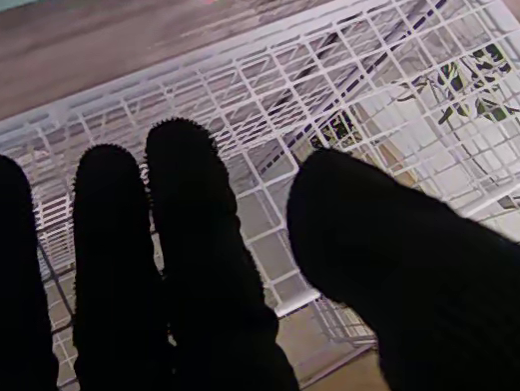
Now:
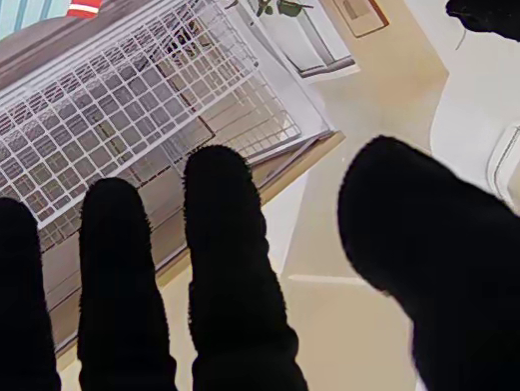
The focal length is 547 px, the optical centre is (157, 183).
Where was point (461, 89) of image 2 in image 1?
out of view
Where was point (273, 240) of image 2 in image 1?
out of view
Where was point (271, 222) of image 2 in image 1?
out of view
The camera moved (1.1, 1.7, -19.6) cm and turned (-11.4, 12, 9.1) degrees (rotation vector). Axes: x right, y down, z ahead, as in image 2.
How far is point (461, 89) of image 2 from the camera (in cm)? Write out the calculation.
In image 1: out of view, so can't triangulate
Depth by eye ≈ 81.6 cm
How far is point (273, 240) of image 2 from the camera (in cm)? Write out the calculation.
In image 1: out of view, so can't triangulate
Depth by eye ≈ 66.1 cm
